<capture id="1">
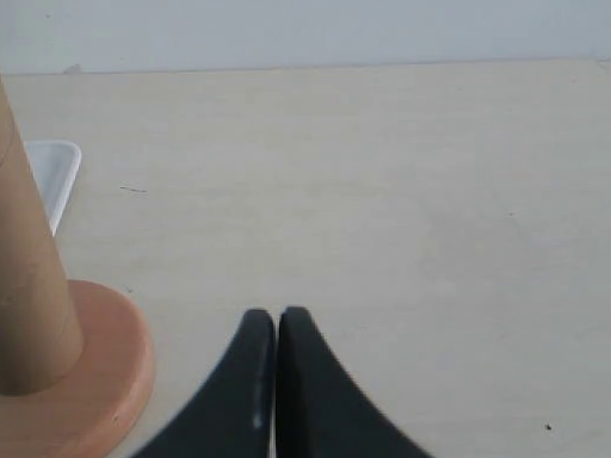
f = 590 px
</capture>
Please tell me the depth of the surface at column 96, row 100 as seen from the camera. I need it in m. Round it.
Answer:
about 0.60m
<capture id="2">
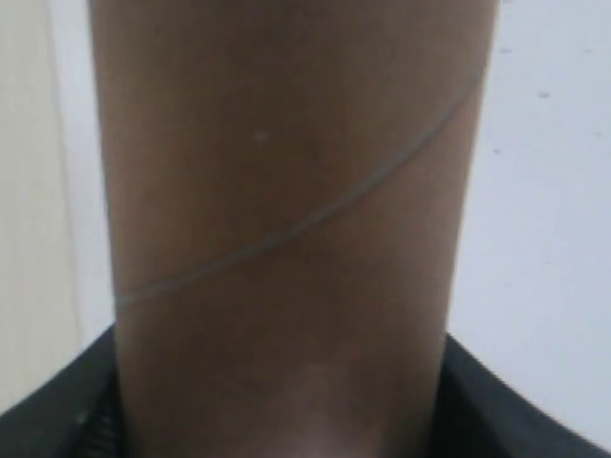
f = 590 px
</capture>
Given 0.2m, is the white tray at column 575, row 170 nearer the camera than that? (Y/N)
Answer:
N
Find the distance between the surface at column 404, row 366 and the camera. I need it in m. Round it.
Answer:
about 0.08m
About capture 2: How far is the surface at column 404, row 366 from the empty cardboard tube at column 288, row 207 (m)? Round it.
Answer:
about 0.03m
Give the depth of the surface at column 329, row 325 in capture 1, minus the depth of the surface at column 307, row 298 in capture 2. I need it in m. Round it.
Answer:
0.28m
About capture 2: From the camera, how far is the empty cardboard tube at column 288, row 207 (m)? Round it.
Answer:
about 0.06m
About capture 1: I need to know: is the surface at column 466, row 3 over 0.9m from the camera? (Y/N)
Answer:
N
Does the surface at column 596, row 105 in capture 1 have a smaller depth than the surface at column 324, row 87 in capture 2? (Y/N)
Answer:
N
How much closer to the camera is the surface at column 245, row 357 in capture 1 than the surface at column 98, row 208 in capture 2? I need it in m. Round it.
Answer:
0.35m
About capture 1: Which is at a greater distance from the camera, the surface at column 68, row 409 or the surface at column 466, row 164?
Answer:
the surface at column 466, row 164
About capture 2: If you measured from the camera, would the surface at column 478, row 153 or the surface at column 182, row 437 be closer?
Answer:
the surface at column 182, row 437
